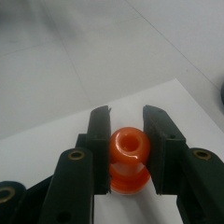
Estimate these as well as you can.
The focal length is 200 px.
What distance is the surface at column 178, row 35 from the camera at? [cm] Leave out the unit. 19.6
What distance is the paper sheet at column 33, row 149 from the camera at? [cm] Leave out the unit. 13.0
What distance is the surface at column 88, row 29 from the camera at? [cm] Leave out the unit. 21.2
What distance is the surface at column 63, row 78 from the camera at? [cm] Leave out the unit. 16.9
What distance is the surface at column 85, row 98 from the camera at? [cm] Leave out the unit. 15.4
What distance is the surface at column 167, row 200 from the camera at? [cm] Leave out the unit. 10.7
